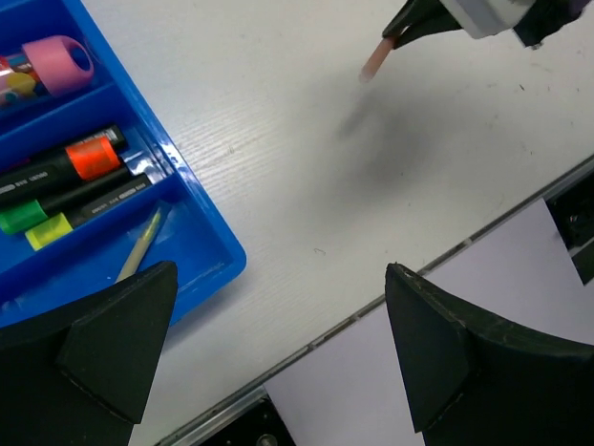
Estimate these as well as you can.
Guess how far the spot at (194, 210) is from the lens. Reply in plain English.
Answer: From where the picture was taken, the spot at (194, 210) is about 32.9 cm away.
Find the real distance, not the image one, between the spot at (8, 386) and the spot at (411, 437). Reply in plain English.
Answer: The actual distance between the spot at (8, 386) and the spot at (411, 437) is close to 41.3 cm.
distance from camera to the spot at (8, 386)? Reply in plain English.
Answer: Seen from the camera, the spot at (8, 386) lies at a depth of 6.2 cm.
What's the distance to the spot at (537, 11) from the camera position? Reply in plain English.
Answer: The spot at (537, 11) has a depth from the camera of 15.9 cm.
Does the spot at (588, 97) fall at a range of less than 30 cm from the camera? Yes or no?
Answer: no
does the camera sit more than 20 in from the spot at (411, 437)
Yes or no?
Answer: no
